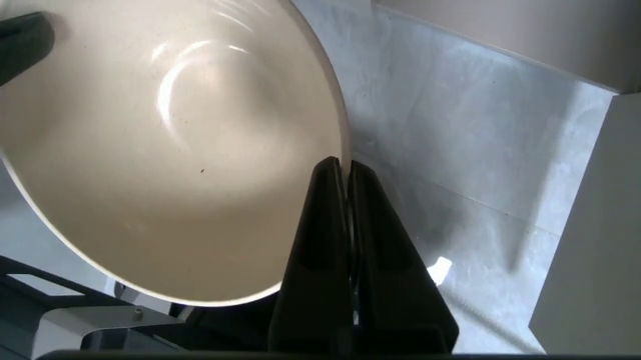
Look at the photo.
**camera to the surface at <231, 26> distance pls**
I'd say 16.1 centimetres.

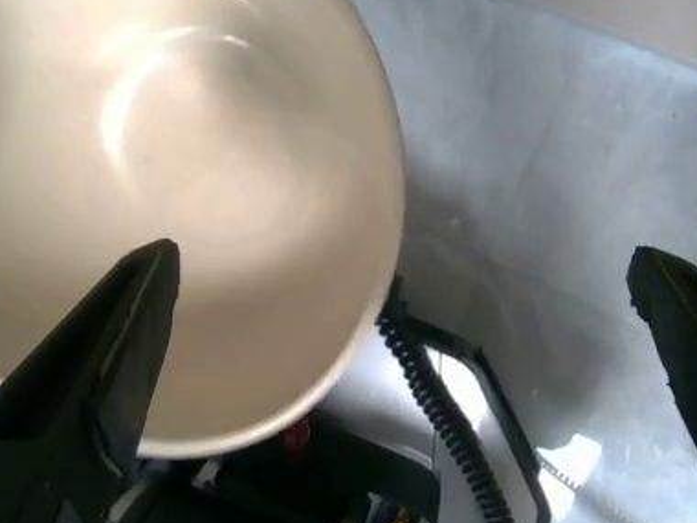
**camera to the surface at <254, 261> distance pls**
I'd say 23.0 centimetres.

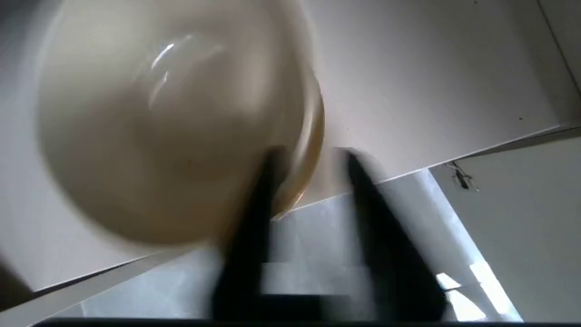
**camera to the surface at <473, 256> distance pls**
I'd say 57.1 centimetres.

